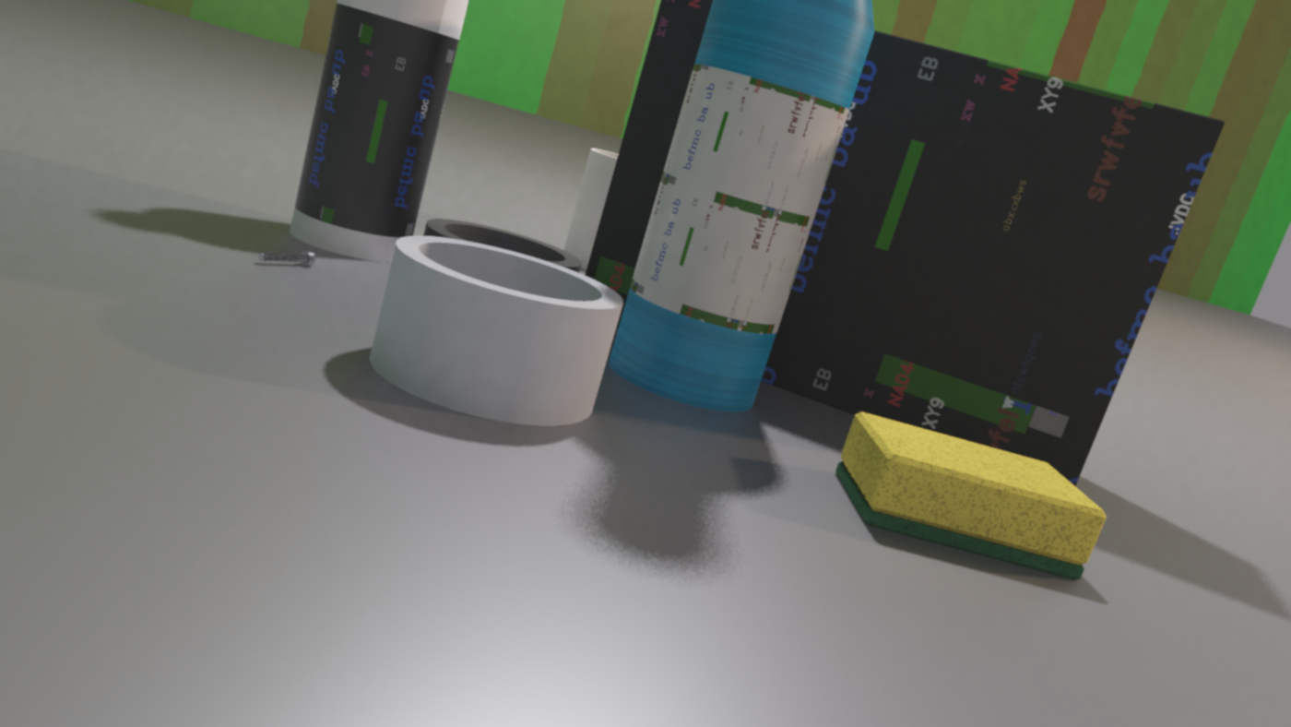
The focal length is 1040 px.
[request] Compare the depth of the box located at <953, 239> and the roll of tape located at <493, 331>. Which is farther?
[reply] The box
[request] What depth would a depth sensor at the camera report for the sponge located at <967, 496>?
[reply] 39.2 cm
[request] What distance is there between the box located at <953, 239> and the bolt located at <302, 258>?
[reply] 33.4 cm
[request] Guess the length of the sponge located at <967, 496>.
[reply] 10.2 cm
